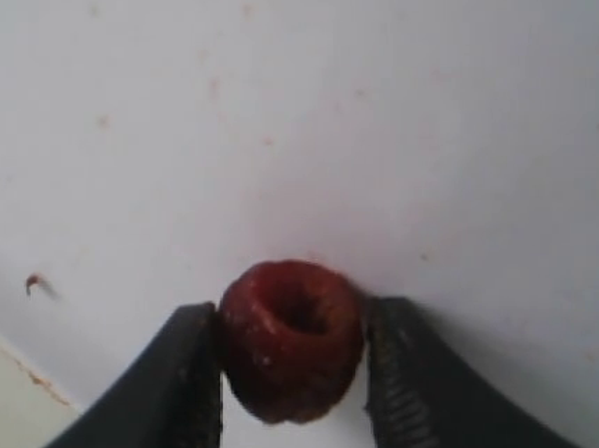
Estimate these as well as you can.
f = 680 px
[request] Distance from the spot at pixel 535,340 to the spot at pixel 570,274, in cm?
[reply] The 3D distance between the spot at pixel 570,274 and the spot at pixel 535,340 comes to 1.6 centimeters.
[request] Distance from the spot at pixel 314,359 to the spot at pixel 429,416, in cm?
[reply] The 3D distance between the spot at pixel 429,416 and the spot at pixel 314,359 comes to 2.6 centimeters.
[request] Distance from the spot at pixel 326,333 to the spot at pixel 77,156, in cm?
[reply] The 3D distance between the spot at pixel 77,156 and the spot at pixel 326,333 comes to 5.9 centimeters.
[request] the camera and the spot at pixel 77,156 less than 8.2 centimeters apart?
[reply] No
